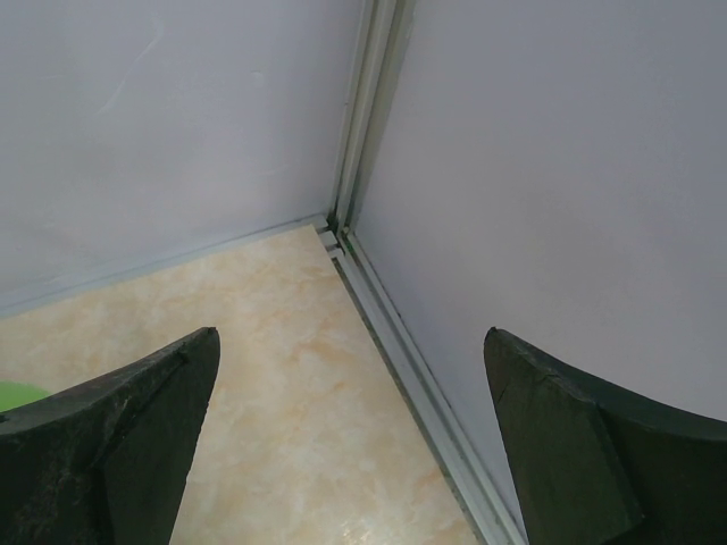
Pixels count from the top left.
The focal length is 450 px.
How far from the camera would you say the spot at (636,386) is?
I'd estimate 29.3 cm.
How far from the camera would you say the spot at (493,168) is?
I'd estimate 35.0 cm.
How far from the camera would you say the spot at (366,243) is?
I'd estimate 61.1 cm.
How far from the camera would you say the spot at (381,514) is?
I'd estimate 42.9 cm.
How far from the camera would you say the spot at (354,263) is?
I'd estimate 60.0 cm.
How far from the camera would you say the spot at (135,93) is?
I'd estimate 35.4 cm.
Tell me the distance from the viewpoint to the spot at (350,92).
I'd estimate 45.0 cm.
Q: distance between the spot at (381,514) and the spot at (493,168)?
Roughly 33.7 cm in a straight line.
